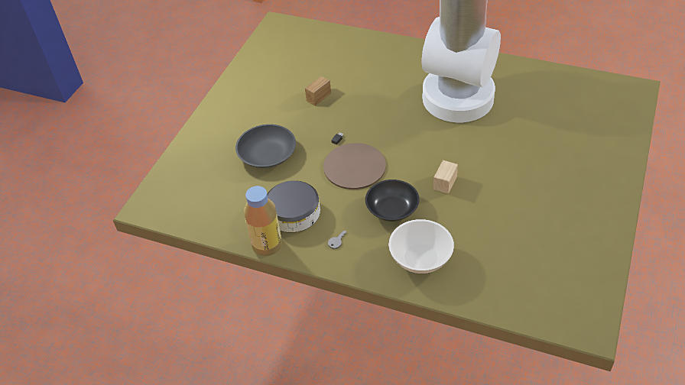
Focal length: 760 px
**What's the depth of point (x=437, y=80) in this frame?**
1.344 metres

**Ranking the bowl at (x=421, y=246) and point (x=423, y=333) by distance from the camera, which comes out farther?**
Point (x=423, y=333)

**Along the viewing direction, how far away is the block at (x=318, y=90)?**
1.354 metres

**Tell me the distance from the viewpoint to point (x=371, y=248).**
1.145 metres

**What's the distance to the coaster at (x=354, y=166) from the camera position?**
1.258 metres

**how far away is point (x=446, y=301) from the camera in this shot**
1.074 metres

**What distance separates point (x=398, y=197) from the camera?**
1.205 metres

